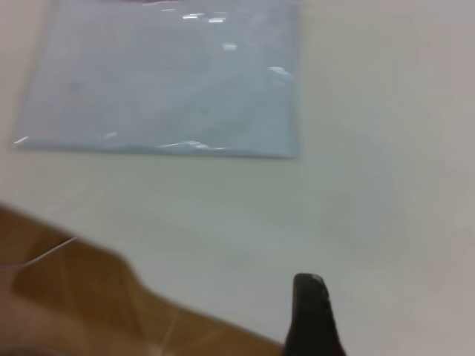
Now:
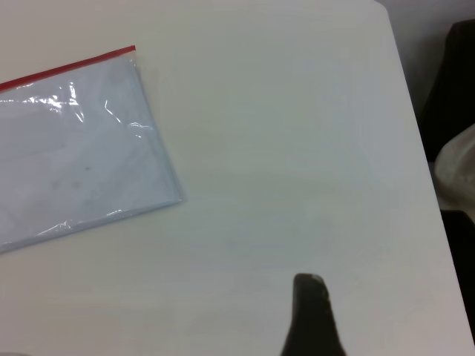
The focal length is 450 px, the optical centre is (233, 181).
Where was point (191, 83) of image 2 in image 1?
[345, 41]
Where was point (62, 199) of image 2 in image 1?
[189, 121]
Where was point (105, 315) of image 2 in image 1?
[197, 240]
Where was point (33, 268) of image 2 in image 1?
[147, 175]
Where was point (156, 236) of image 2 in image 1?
[264, 184]
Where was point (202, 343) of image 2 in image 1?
[278, 300]
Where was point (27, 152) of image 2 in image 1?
[171, 66]
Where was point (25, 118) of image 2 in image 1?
[177, 32]
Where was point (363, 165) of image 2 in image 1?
out of view
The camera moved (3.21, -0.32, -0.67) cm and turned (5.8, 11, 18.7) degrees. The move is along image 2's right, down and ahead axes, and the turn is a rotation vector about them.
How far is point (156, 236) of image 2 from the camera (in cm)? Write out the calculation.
In image 1: (264, 184)
Lens distortion: small
With the camera's turn undone = (264, 184) rotated by (-5.8, -11, -18.7) degrees = (185, 233)
Shift in x = 185 - 156 = 29 px
Pixels from centre = 185 - 233 = -48 px
Depth = (focal length × move right - pixels from centre × move ahead) / shift = (450 × 3.21 - (-48) × (-0.67)) / 29 = (1444.5 - 32.16) / 29 = 1412.34 / 29 = 48.7 cm
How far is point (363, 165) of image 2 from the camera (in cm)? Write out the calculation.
In image 1: out of view, so can't triangulate
Estimated depth ≈ 56.5 cm
